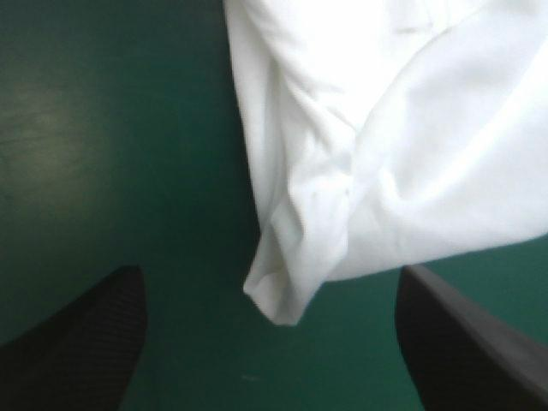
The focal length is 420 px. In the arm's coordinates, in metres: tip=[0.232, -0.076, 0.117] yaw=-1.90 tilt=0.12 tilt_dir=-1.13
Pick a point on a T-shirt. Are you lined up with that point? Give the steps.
T-shirt: at (282, 295)
Spot straight below the gripper: (269, 259)
Offset right in the image ≈ 0.004 m
Offset up in the image ≈ -0.010 m
Image right, in the arm's axes = (cos(yaw), sin(yaw)) = (cos(-1.90), sin(-1.90)) = (-0.323, -0.946)
Image up, in the arm's axes = (-sin(yaw), cos(yaw)) = (0.946, -0.323)
Move = offset right * image right + offset up * image up = 0.004 * (-0.323, -0.946) + (-0.010) * (0.946, -0.323) = (-0.011, -0.001) m
New position = tip + move = (0.232, -0.076) + (-0.011, -0.001) = (0.221, -0.077) m
Distance to move = sqrt((-0.011)^2 + (-0.001)^2) = 0.011 m
Lined up (within 0.02 m)? 0.011 < 0.02, so yes
